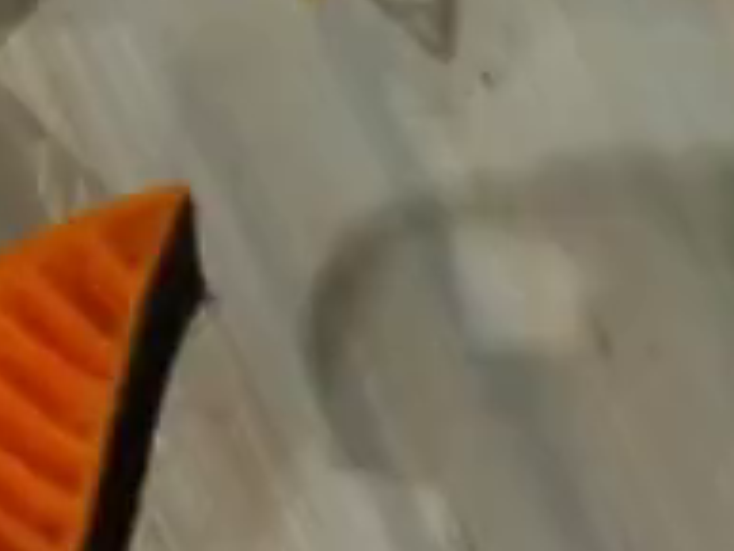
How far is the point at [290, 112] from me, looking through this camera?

41.4 cm

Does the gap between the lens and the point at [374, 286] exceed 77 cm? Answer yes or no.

No

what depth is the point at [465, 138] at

40.6 cm

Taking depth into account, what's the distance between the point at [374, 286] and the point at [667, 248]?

8.7 cm

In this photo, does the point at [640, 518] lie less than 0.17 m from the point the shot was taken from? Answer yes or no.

No

